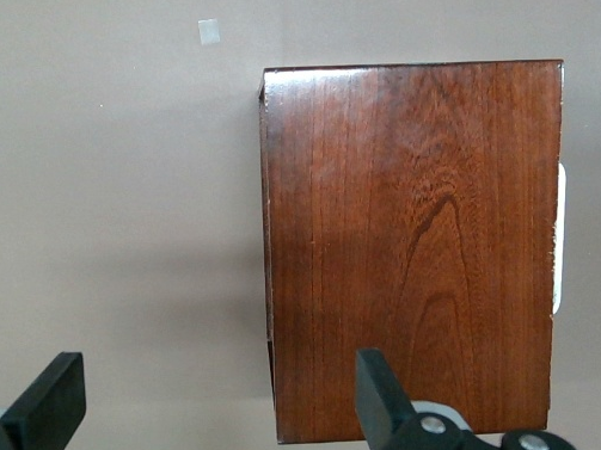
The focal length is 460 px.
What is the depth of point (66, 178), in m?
0.60
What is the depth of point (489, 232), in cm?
40.7
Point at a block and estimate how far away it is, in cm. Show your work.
Pixel: (409, 174)
Edges: (265, 256), (552, 247)
Apparent span = √((552 - 265)² + (256 - 247)²) = 287 px
Actual span ≈ 25.6 cm
Depth = focal length · actual span / apparent span = 460 · 25.6 / 287 = 41.0 cm
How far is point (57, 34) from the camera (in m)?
0.58
